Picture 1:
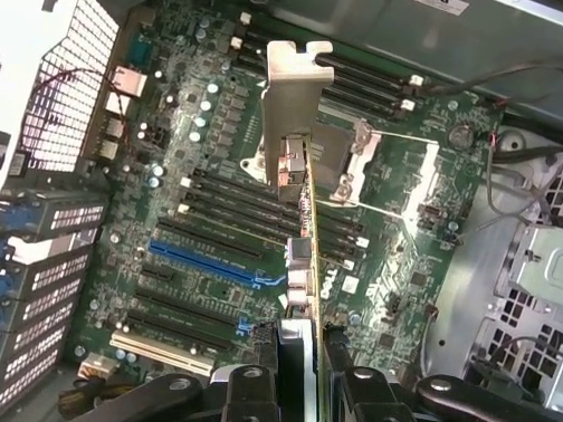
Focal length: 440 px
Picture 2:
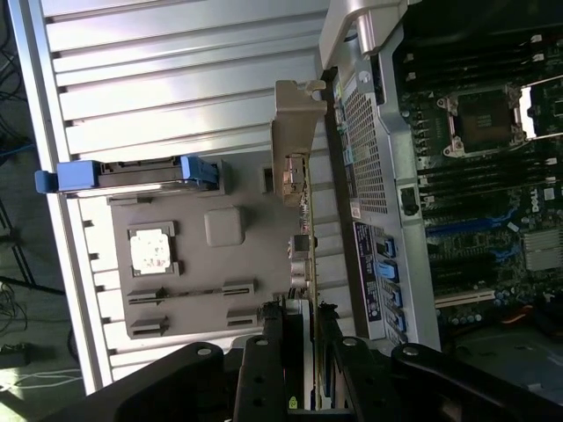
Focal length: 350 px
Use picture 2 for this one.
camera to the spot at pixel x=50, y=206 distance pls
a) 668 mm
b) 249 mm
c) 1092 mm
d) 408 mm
d

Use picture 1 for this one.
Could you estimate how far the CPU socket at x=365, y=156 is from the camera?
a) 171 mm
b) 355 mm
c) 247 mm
b

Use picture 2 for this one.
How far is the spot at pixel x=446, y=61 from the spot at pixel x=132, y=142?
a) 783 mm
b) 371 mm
b

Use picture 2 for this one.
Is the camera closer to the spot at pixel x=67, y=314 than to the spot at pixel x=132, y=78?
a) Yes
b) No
b

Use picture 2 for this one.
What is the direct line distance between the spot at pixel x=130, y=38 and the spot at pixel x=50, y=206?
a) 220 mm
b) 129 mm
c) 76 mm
a

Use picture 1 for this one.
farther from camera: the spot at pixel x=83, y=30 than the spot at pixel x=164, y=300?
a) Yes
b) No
b

